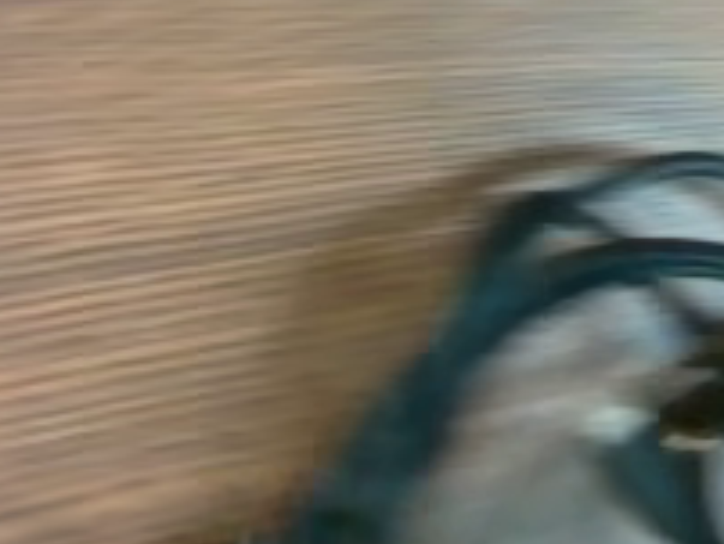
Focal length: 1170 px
Estimate the camera's range to the point at [232, 135].
=> 0.228 m.
Find the depth of the point at [124, 315].
=> 0.224 m.
How far from the camera would you say the point at [246, 376] is?
=> 0.233 m.
What's the depth to the point at [380, 225]?
=> 0.239 m.
